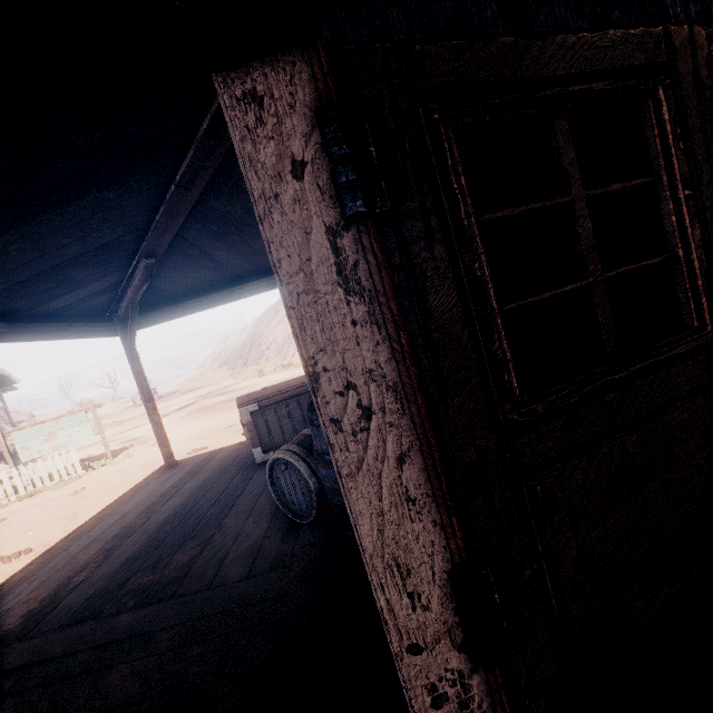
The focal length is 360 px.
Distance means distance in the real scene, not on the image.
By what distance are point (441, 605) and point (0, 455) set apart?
90.6ft

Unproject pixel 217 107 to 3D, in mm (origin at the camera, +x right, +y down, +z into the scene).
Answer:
(-933, -1675, 2398)

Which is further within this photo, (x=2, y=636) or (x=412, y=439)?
(x=2, y=636)

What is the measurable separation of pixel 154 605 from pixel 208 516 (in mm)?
1214

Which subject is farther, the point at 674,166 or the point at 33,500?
the point at 33,500

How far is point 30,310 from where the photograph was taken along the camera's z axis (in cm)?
443

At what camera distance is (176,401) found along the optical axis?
117 ft

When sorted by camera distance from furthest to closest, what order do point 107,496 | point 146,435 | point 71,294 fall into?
point 146,435
point 107,496
point 71,294

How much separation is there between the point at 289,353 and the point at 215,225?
38.0 m

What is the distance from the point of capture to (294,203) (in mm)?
994

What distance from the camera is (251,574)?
2.45 m

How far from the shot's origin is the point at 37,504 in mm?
10445

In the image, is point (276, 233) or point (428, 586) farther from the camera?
point (428, 586)

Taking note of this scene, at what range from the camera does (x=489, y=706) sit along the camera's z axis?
114 centimetres

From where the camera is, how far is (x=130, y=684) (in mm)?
1822

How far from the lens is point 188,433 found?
14.7 metres

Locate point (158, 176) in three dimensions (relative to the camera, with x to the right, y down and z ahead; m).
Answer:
(-1.63, -1.48, 2.94)

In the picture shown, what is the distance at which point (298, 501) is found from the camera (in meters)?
2.92

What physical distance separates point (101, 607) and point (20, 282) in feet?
10.6

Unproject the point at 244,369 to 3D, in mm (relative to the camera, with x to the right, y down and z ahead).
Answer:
(-17116, 1959, 54500)

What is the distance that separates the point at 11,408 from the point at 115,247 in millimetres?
107022

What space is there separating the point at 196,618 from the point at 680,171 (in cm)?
329

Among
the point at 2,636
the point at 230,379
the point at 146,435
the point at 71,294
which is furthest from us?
the point at 230,379
